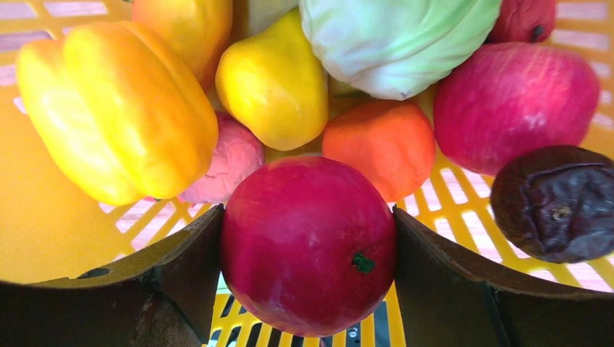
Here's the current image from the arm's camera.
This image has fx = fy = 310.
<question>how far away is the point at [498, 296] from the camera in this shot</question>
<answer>About 6.2 cm from the camera.</answer>
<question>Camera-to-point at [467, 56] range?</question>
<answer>I'd estimate 15.1 cm.</answer>
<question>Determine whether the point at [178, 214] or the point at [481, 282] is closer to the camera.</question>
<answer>The point at [481, 282], I think.</answer>
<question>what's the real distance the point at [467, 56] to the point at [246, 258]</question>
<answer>I get 13.8 cm.</answer>
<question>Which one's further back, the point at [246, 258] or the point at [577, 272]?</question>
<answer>The point at [577, 272] is the farther one.</answer>
